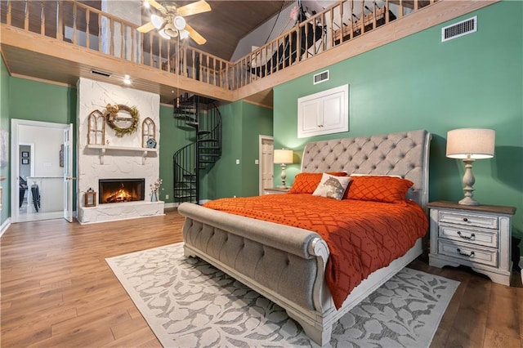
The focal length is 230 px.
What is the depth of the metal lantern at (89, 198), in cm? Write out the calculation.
Endpoints: (90, 187), (90, 207)
Actual size ≈ 39.3 cm
Apparent size = 207 - 187 = 20 px
Depth = focal length · actual size / apparent size = 230 · 39.3 / 20 = 451.9 cm
